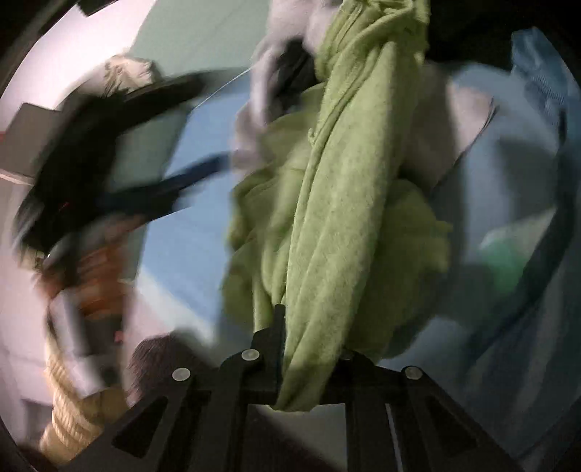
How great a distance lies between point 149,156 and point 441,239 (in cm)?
71.9

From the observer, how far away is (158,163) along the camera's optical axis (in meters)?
0.563

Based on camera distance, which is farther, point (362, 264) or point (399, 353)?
point (399, 353)

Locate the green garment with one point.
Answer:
[348, 189]

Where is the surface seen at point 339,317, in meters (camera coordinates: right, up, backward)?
(0.018, -0.026, -0.079)

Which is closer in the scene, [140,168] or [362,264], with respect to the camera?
[362,264]

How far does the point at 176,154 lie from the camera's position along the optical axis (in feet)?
1.888

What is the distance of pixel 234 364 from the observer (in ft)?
0.254

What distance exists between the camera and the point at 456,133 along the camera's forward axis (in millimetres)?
146

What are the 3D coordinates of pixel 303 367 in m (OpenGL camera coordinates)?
(0.005, -0.044, -0.076)

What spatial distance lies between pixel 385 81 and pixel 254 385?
0.145 metres

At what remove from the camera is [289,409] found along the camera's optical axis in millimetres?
72

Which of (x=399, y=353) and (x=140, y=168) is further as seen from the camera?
(x=140, y=168)

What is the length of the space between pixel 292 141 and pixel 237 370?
0.225 metres

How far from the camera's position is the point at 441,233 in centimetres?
12.1

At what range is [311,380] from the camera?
0.074 meters

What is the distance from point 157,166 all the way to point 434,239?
2.322 feet

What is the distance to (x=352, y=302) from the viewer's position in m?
0.080
